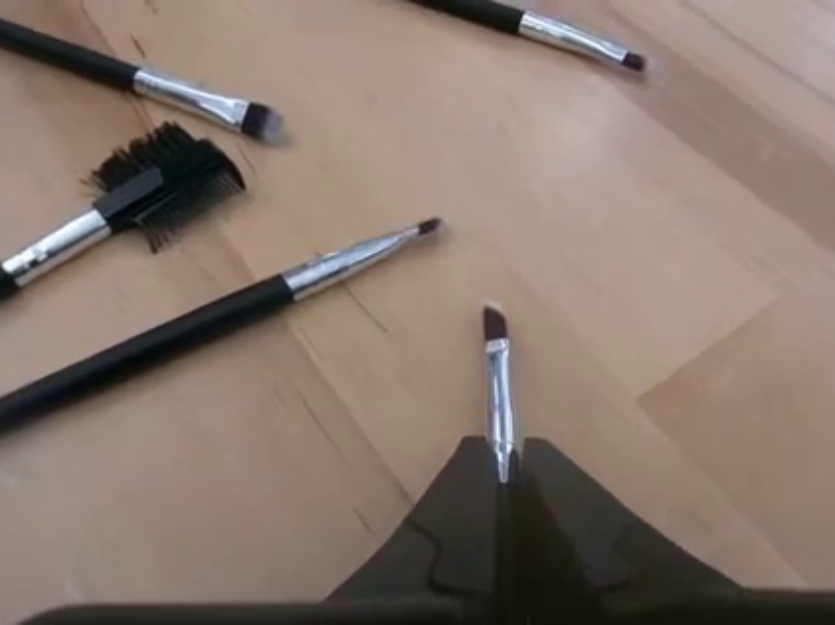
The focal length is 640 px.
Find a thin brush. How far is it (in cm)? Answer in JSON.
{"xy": [157, 347], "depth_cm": 11.4}
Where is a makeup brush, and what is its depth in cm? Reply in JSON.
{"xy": [165, 177], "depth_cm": 13.3}
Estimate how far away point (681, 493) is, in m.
0.109
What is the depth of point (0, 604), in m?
0.094
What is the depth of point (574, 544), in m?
0.069
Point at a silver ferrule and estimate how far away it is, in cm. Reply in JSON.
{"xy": [86, 230], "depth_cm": 12.6}
